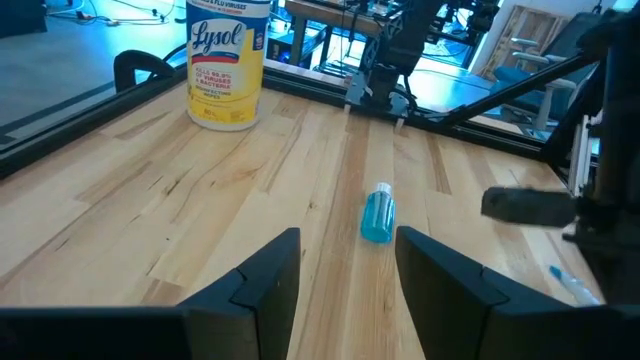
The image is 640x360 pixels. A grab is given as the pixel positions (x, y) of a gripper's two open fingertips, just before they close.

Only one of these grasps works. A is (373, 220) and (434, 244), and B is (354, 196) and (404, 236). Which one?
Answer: B

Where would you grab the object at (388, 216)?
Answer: [[355, 206], [400, 221]]

